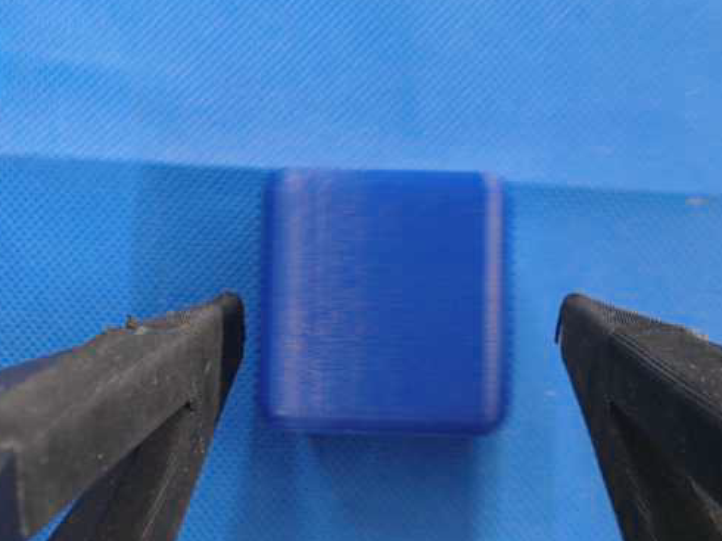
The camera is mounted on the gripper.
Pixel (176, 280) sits 7.6 in from the camera.
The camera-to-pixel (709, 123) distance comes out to 7.7 in.
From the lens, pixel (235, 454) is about 7.5 in away.
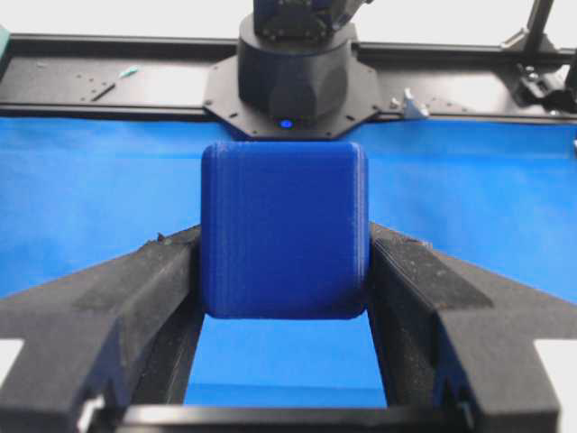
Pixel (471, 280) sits 4.2 in from the camera.
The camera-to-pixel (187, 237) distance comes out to 5.6 in.
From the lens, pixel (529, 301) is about 3.7 in away.
